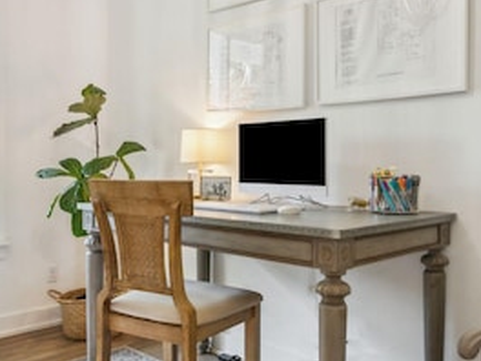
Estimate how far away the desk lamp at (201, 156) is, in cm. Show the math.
Endpoints: (196, 128), (199, 196)
True size ≈ 36.1 cm
Size in pixels = √((199 − 196)² + (196 − 128)²) = 68 px
Focal length ≈ 540 px
Distance = focal length × true size / size in pixels = 540 × 36.1 / 68 = 286.7 cm
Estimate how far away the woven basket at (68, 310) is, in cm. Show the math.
Endpoints: (74, 288), (74, 341)
True size ≈ 31.9 cm
Size in pixels = 341 − 288 = 53 px
Distance = focal length × true size / size in pixels = 540 × 31.9 / 53 = 325.0 cm
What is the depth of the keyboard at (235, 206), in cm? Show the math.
Endpoints: (193, 206), (277, 209)
True size ≈ 33.6 cm
Size in pixels = √((277 − 193)² + (209 − 206)²) = 84 px
Distance = focal length × true size / size in pixels = 540 × 33.6 / 84 = 216.0 cm
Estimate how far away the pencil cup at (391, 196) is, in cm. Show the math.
Endpoints: (370, 193), (419, 193)
True size ≈ 18.7 cm
Size in pixels = 419 − 370 = 49 px
Distance = focal length × true size / size in pixels = 540 × 18.7 / 49 = 206.1 cm
